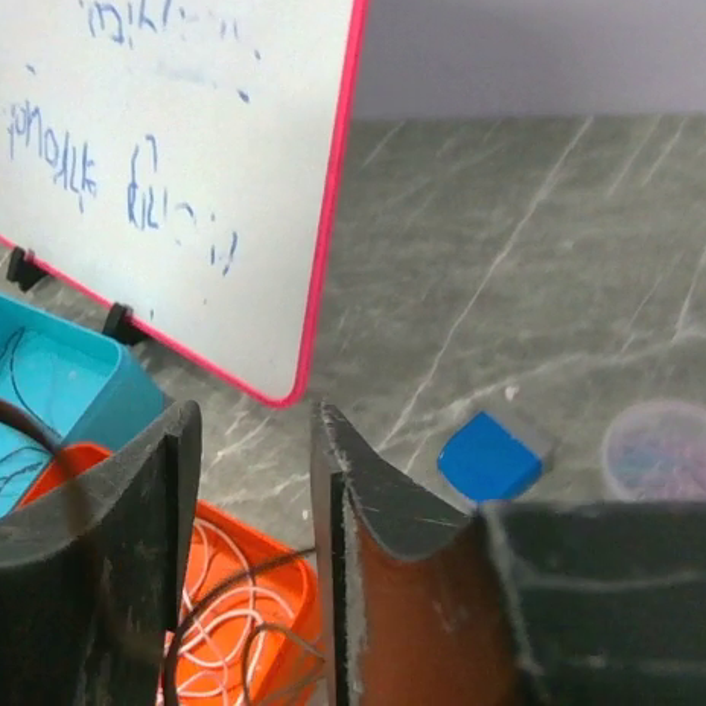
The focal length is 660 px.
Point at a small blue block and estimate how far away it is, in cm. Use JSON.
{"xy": [489, 466], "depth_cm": 34.6}
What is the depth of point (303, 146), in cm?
33.6
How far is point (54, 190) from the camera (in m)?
0.523
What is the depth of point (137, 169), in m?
0.441
